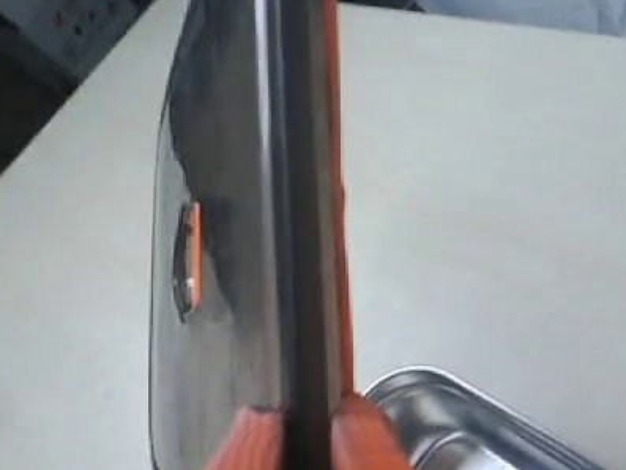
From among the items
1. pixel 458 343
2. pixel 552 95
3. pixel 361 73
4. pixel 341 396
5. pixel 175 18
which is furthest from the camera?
pixel 175 18

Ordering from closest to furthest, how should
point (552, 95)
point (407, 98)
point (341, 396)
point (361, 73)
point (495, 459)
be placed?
point (341, 396)
point (495, 459)
point (552, 95)
point (407, 98)
point (361, 73)

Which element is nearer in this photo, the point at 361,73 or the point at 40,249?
the point at 361,73

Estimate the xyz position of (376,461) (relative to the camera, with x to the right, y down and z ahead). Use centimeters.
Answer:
(0.8, 2.8, 9.5)

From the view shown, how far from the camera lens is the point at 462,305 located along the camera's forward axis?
1.593ft

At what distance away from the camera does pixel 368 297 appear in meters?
0.531

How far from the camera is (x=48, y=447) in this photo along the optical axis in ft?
2.043

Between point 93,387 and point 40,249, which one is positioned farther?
point 40,249

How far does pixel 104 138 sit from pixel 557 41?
0.512m

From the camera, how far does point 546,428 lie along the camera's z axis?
0.411m

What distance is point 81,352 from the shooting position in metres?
0.671

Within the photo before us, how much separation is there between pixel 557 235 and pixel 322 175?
0.390 metres

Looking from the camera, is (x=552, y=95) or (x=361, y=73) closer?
(x=552, y=95)

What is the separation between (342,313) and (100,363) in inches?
22.54

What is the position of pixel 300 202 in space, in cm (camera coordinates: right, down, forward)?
(-0.2, -0.5, 11.3)

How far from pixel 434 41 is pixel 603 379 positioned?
34.2cm

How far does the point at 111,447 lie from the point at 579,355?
0.350 meters

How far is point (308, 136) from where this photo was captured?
115mm

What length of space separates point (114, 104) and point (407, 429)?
620mm

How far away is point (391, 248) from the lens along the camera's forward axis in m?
0.545

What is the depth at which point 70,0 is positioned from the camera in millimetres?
1691

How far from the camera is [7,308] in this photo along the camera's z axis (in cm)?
77.9

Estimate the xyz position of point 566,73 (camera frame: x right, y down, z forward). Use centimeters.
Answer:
(17.7, -11.2, 54.7)
